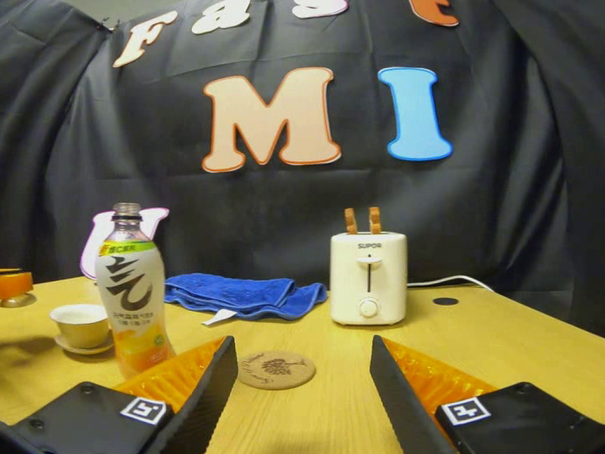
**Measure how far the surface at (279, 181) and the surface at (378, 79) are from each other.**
Roughly 17.4 in in a straight line.

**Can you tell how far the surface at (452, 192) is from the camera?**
25.7 in.

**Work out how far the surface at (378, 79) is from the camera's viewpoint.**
Looks like 26.4 in.

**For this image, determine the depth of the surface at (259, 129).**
28.7 in from the camera.

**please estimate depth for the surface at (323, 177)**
Close to 28.7 in.

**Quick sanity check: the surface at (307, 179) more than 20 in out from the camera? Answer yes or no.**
yes

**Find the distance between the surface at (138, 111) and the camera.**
It's about 32.5 in away.

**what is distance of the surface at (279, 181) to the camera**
Maybe 29.5 in.

